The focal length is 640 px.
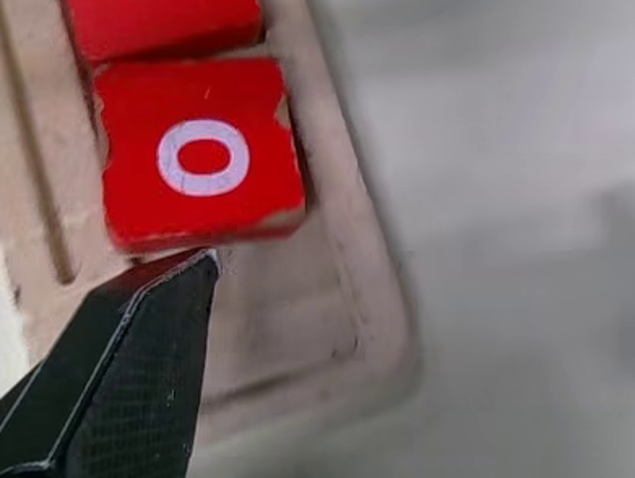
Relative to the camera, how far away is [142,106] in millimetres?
112

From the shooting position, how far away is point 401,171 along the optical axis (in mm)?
128

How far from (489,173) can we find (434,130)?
14mm

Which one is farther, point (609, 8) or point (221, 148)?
point (609, 8)

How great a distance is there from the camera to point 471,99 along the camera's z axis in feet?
0.436

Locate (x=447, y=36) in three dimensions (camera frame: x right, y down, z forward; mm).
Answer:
(28, -44, 135)

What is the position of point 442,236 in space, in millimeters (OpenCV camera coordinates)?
(25, 0, 126)

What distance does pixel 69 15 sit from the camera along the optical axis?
0.122 meters

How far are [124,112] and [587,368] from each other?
0.098 meters

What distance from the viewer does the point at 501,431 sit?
12.0 centimetres

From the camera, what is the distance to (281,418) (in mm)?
115

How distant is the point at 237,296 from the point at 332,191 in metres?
0.026

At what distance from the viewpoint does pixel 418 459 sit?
0.386ft

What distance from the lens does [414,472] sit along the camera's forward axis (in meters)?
0.117

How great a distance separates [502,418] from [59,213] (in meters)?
0.090

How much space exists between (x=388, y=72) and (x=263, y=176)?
1.59 inches

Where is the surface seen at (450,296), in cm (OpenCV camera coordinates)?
(2.6, 1.1, 12.4)

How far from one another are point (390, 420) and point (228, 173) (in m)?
0.053

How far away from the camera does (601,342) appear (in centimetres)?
12.4
